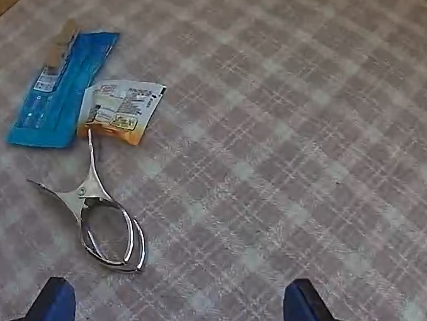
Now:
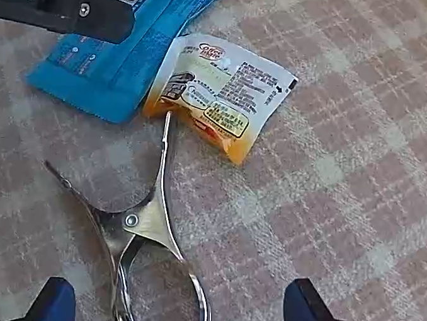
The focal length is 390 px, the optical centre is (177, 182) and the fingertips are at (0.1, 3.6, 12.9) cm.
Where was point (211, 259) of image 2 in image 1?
[136, 204]
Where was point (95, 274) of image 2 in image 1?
[71, 234]
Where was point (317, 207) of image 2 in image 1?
[192, 154]
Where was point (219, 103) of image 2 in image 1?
[117, 115]
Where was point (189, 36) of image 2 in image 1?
[95, 84]
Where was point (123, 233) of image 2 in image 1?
[79, 200]
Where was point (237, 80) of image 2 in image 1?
[126, 99]
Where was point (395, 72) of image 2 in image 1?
[231, 57]
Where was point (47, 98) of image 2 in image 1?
[20, 147]
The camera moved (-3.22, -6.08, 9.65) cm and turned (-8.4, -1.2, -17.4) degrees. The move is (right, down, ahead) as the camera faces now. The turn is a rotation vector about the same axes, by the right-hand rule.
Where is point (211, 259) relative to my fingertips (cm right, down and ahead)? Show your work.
Match in image 1: (136, 204)
Lens distortion: small
With the camera's turn undone = (136, 204) rotated by (8.4, 1.2, 17.4) degrees = (148, 135)
Parallax in y = 135 − 259 = -124 px
Pixels from centre = 135 − 182 = -47 px
Depth = (focal length × move down − pixels from centre × move ahead) ÷ parallax = (390 × (-6.08) − (-47) × 9.65) ÷ (-124) = (-2371.2 − (-453.55)) ÷ (-124) = -1917.65 ÷ (-124) = 15.5 cm
Right of the camera = (x − centre x) × depth ÷ focal length = (211 − 177) × 15.5 ÷ 390 = 1.4 cm
Down from the camera = (y − centre y) × depth ÷ focal length = (259 − 182) × 15.5 ÷ 390 = 3.1 cm
From the fingertips = (right, down, depth) − fingertips = (1.4, 3.1, 15.5) − (0.1, 3.6, 12.9) = (1.3, -0.5, 2.6) cm
If I closed now, would that point be between the fingertips? no
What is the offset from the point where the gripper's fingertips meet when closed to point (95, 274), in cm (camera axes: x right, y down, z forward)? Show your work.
Match in image 1: (71, 234)
Lens distortion: small
With the camera's turn undone = (71, 234) rotated by (8.4, 1.2, 17.4) degrees = (78, 145)
Parallax in y = 145 − 274 = -129 px
Pixels from centre = 145 − 182 = -37 px
Depth = (focal length × move down − pixels from centre × move ahead) ÷ parallax = (390 × (-6.08) − (-37) × 9.65) ÷ (-129) = (-2371.2 − (-357.05)) ÷ (-129) = -2014.15 ÷ (-129) = 15.6 cm
Right of the camera ≈ -3.4 cm
Down from the camera ≈ 3.8 cm
From the fingertips = (right, down, depth) − fingertips = (-3.4, 3.8, 15.6) − (0.1, 3.6, 12.9) = (-3.5, 0.2, 2.7) cm
If I closed now, would that point be between the fingertips? no
